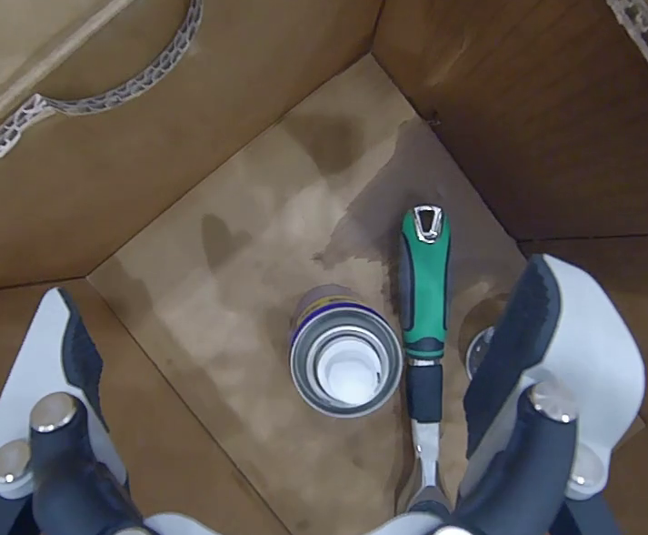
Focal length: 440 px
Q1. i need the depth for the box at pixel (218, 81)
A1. about 15.9 centimetres

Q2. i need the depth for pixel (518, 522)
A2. about 6.4 centimetres

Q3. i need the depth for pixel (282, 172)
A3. about 25.8 centimetres

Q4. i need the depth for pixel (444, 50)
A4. about 18.7 centimetres

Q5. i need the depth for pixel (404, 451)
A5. about 27.1 centimetres

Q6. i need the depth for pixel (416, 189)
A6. about 26.1 centimetres

